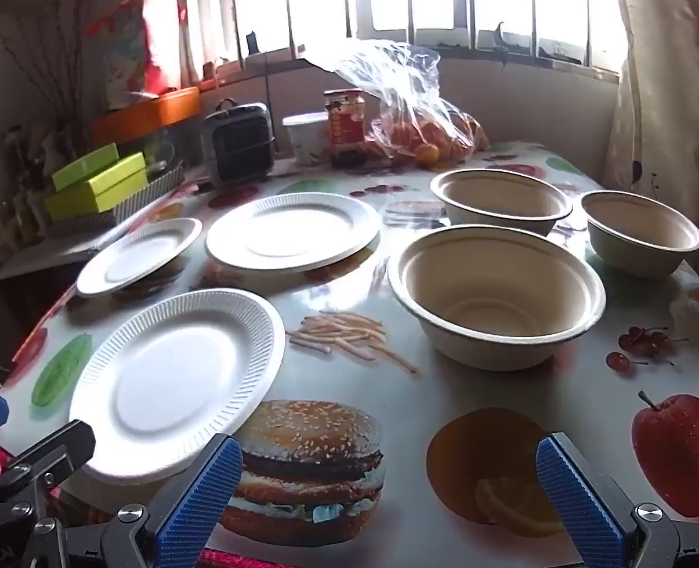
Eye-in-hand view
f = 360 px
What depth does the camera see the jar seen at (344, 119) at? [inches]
It's roughly 21.1in from the lens.
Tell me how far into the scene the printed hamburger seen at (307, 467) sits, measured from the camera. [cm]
The camera is 15.5cm from the printed hamburger seen at (307, 467).
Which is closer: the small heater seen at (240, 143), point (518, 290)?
Point (518, 290) is nearer.
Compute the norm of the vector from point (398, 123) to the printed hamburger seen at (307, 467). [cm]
Just about 55.3cm.
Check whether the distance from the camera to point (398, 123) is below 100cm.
yes
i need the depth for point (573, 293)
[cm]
About 19.2cm.
